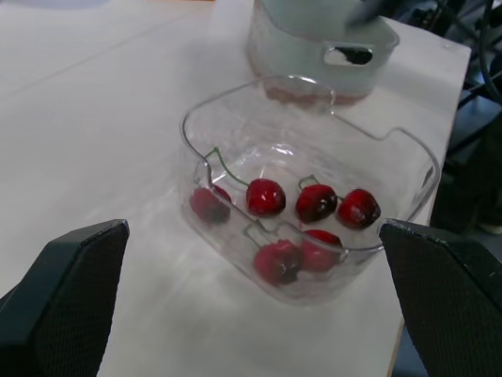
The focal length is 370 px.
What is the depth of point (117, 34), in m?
0.466
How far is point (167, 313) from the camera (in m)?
0.226
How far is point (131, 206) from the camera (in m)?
0.278
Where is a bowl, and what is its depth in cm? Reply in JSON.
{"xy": [300, 37], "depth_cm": 36.7}
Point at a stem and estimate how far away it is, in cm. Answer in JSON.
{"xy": [214, 151], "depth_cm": 33.5}
